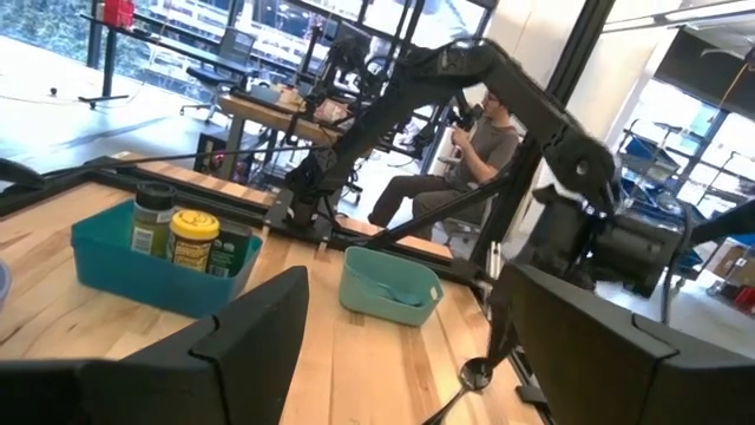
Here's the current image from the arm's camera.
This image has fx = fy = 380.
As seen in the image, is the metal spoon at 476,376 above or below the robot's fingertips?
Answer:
Below.
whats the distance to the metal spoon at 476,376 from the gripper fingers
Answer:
Roughly 45.0 cm.
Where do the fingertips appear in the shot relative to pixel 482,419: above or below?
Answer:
Above.
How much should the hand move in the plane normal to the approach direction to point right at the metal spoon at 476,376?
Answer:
Right: 11.5 cm; down: 31.2 cm.
